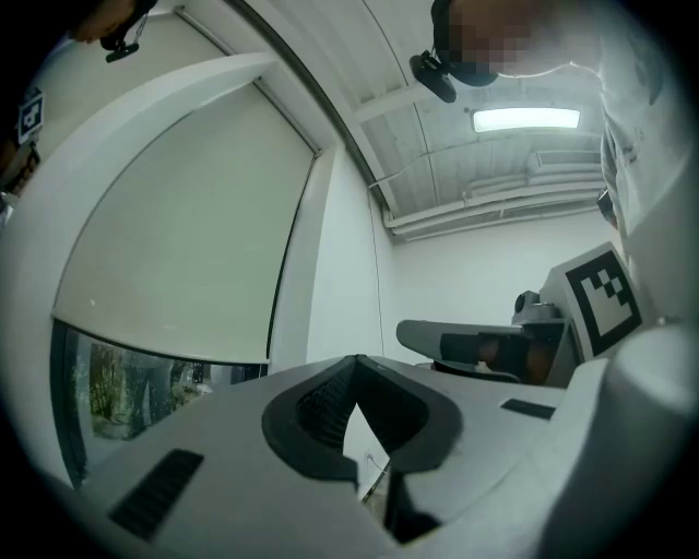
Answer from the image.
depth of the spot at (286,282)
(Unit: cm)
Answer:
71.6
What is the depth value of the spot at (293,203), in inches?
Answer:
33.8
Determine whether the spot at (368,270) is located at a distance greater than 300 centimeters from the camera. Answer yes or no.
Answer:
no
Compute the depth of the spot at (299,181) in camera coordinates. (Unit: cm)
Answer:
93.1
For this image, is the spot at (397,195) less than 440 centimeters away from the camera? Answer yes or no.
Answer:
yes
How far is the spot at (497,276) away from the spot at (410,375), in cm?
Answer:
211.2
